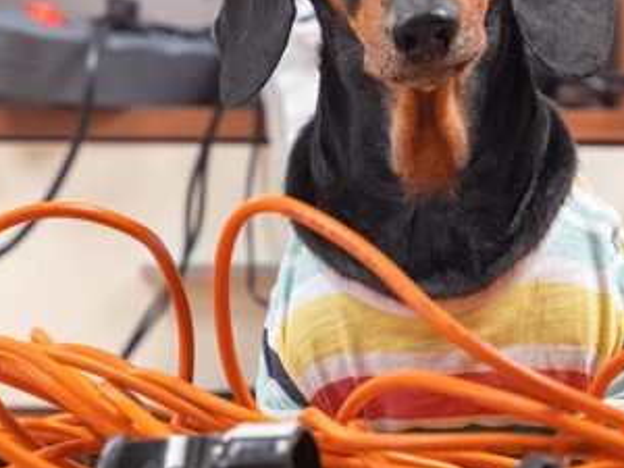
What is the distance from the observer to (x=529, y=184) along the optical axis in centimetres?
99

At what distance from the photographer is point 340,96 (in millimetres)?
1010

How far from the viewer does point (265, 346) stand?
3.43ft

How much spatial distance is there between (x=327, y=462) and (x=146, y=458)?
14cm

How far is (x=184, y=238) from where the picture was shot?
1.56m

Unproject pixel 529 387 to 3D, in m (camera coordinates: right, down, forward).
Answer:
(0.10, 0.07, 0.67)

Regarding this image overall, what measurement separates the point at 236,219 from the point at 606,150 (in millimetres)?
867

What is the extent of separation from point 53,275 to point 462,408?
76cm

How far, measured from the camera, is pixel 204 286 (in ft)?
5.19

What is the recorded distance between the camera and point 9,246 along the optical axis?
152 cm

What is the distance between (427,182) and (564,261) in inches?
4.1

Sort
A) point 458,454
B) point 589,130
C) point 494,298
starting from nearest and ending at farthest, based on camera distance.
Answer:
point 458,454 < point 494,298 < point 589,130

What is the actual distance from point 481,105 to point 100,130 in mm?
673

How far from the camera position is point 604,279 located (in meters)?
0.97

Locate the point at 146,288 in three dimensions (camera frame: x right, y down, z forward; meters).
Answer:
(-0.17, 0.06, 1.57)

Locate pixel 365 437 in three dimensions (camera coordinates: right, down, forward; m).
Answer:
(0.02, 0.09, 0.65)

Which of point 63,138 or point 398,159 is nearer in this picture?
point 398,159

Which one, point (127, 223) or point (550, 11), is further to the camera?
point (550, 11)

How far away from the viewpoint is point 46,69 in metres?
1.54

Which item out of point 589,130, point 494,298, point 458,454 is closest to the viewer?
point 458,454

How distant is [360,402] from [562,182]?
0.34m

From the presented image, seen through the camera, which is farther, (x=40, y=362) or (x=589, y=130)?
(x=589, y=130)

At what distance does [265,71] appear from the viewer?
995 millimetres
